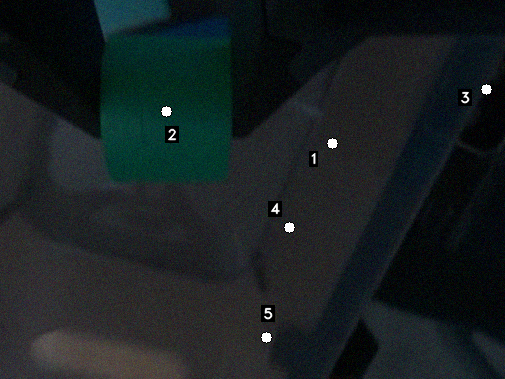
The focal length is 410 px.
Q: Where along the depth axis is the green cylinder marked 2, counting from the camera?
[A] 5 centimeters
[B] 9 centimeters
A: B
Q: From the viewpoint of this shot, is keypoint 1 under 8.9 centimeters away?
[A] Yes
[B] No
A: B
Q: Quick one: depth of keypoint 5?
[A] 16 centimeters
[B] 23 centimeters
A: B
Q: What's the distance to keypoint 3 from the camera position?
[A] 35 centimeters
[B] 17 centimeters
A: B
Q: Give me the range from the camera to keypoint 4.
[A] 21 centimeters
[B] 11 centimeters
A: A
